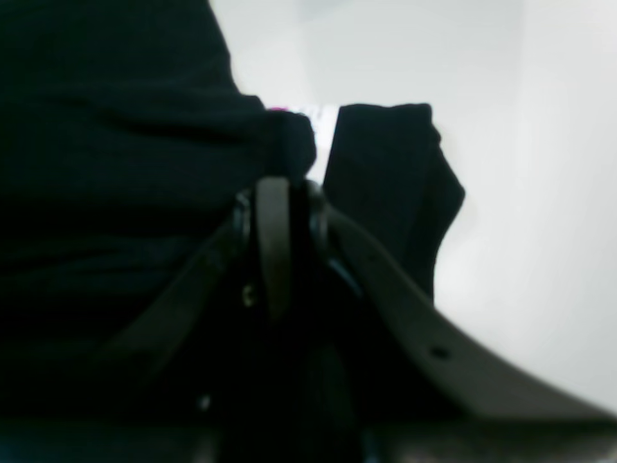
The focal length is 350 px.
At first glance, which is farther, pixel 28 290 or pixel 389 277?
pixel 28 290

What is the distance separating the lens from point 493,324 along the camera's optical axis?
14.1cm

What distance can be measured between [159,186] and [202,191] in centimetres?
1.6

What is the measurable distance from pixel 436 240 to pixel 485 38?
12.5 cm

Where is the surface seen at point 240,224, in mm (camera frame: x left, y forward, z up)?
(19, 96, 2)

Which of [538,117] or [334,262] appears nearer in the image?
[334,262]

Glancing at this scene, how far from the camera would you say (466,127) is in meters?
0.170

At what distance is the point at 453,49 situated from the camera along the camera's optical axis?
18.6 centimetres

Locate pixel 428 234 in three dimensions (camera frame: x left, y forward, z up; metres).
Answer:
(-0.046, 0.139, -0.001)

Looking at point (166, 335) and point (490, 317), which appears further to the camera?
point (490, 317)

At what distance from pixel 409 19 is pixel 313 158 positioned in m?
0.109

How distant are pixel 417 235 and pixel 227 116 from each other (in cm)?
8.9

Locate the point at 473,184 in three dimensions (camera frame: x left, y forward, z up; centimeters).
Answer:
(-7.3, 16.1, 2.1)

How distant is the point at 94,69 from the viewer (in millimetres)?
145

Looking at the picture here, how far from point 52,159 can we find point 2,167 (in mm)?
17

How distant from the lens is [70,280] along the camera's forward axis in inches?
4.84

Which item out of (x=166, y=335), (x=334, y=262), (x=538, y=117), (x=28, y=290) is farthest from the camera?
(x=538, y=117)

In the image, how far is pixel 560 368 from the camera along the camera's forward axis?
139 millimetres

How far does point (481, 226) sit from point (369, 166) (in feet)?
0.185

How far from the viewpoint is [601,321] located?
147 mm

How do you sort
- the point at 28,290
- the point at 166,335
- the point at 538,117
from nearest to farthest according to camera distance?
1. the point at 166,335
2. the point at 28,290
3. the point at 538,117

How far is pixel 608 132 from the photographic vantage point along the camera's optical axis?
18.1cm

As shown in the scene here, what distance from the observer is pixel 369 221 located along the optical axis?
5.32 inches
